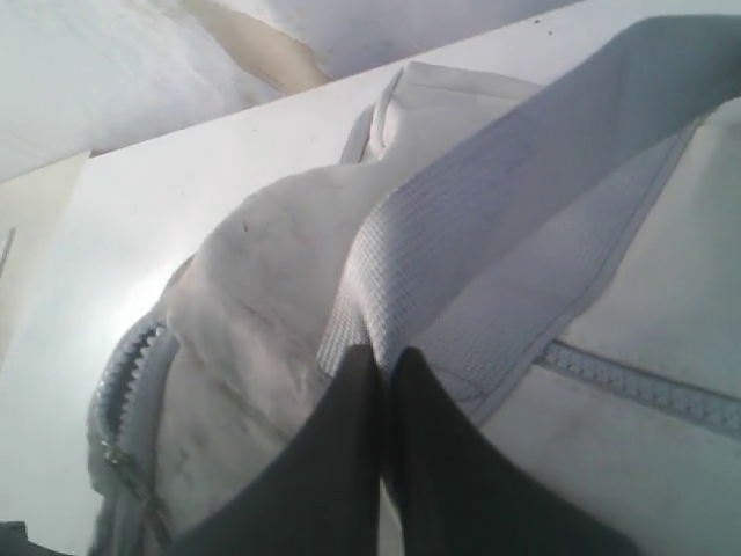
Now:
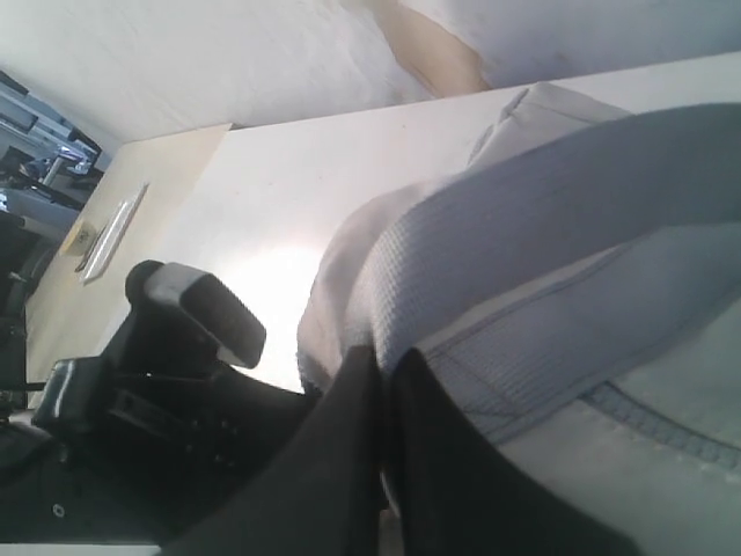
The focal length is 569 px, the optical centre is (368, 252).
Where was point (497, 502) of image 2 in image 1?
on the gripper
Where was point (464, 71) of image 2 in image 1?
[303, 65]
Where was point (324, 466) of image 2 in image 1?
on the gripper
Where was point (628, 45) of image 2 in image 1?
[440, 22]
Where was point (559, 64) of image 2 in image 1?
[387, 47]
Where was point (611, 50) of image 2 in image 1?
[428, 28]
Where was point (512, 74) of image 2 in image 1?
[348, 63]
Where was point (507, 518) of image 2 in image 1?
on the gripper
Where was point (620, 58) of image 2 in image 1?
[437, 35]
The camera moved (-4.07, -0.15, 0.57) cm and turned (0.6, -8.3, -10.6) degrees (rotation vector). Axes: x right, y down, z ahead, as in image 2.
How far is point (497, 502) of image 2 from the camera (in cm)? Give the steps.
In image 1: it moves with the camera, so can't triangulate
Estimated depth ≈ 6.5 cm
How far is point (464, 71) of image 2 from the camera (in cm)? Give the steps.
In image 1: (303, 65)
Lens distortion: small
With the camera's turn undone = (303, 65) rotated by (-0.6, 8.3, 10.6) degrees = (420, 71)
Parallax in x = 420 - 464 = -44 px
Pixels from centre = 420 - 368 = 52 px
Depth = (focal length * move right - pixels from centre * move ahead) / parallax = (569 * (-4.07) - 52 * 0.57) / (-44) = (-2315.83 - 29.64) / (-44) = -2345.47 / (-44) = 53.3 cm
